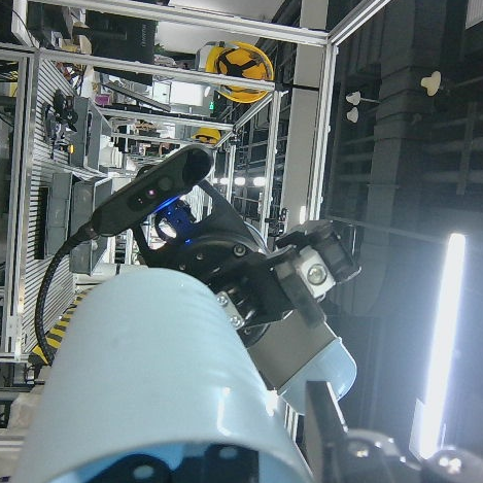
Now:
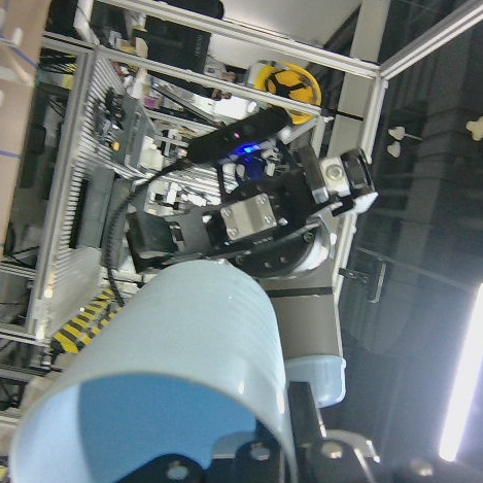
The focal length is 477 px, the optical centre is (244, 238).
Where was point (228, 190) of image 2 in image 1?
moved
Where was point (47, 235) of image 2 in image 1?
[12, 249]
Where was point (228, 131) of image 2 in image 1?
moved
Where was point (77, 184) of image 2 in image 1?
[36, 193]
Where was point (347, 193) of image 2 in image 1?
moved
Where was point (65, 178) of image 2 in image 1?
[22, 189]
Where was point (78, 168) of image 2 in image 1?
[35, 177]
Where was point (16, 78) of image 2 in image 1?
out of view
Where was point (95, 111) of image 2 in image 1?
[44, 116]
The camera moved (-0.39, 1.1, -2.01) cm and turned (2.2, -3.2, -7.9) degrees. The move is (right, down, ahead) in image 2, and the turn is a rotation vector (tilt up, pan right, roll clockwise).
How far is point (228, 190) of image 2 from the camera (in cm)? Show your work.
Match in image 1: it moved, so can't triangulate
Depth by eye ≈ 36.3 cm
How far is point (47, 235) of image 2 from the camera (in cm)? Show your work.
Match in image 1: (12, 249)
Lens distortion: small
With the camera's turn undone = (12, 249) rotated by (-2.2, 3.2, 7.9) degrees = (43, 237)
Shift in x = 43 - 47 = -4 px, too small to triangulate
Depth by eye ≈ 181.9 cm
